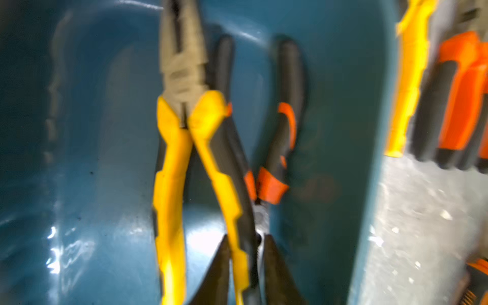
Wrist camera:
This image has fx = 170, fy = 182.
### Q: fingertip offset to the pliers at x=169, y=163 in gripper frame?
left by 1.5 inches, then up by 1.7 inches, then forward by 0.4 inches

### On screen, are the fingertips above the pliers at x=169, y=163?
no

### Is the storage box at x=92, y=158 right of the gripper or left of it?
left

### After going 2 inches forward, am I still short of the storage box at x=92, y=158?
no

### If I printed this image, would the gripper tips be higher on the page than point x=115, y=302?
yes

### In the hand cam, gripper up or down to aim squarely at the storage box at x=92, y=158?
up

